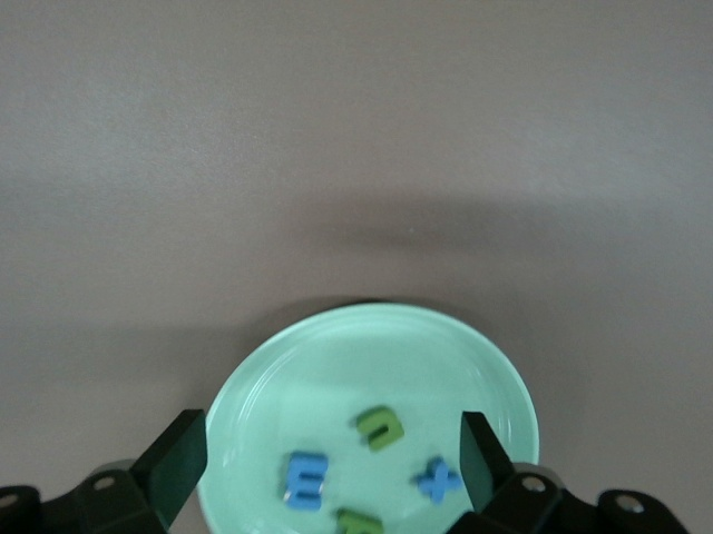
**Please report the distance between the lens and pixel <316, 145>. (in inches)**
9.4 inches.

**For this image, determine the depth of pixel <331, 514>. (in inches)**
10.8 inches.

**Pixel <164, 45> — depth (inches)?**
8.8 inches.

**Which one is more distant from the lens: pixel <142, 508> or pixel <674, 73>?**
Pixel <674, 73>.

